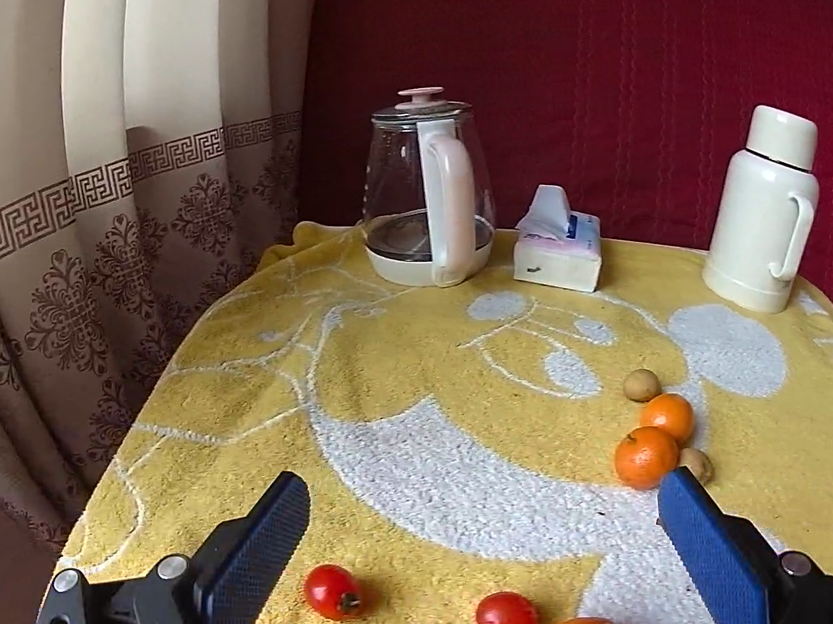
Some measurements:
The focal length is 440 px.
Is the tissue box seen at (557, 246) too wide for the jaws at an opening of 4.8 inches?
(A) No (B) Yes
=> (A)
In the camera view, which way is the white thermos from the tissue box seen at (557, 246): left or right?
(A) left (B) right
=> (B)
